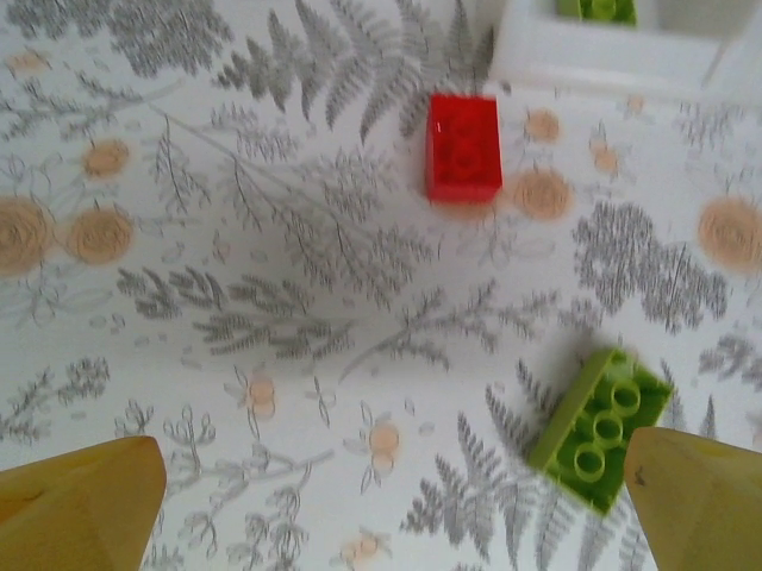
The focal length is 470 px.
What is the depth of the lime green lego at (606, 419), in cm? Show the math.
Real size ≈ 6.2 cm
Edge pixels: (566, 488), (639, 364)
Apparent size = sqrt((639 - 566)^2 + (488 - 364)^2) = 144 px
Distance = focal length * real size / apparent size = 470 * 6.2 / 144 = 20.2 cm
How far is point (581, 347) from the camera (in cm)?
22.2
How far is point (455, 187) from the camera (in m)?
0.21
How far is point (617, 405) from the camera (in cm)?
19.7
